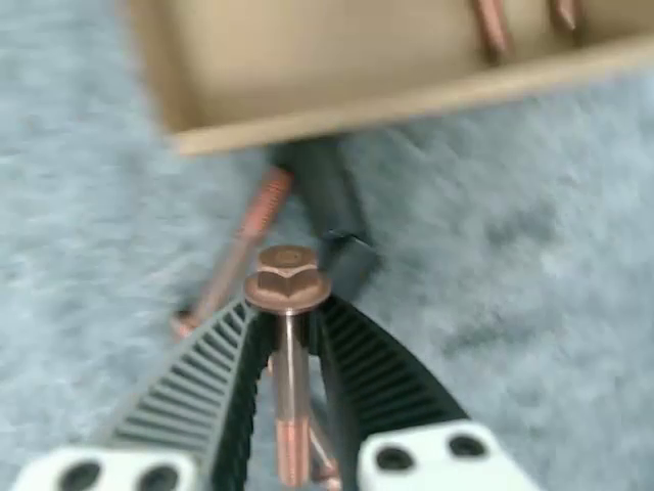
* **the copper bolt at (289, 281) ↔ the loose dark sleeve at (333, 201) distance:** 5.2 cm
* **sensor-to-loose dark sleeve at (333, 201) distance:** 15.6 cm
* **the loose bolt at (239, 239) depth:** 16.7 cm
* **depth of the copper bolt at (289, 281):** 11.2 cm
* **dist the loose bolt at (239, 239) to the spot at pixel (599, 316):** 14.2 cm
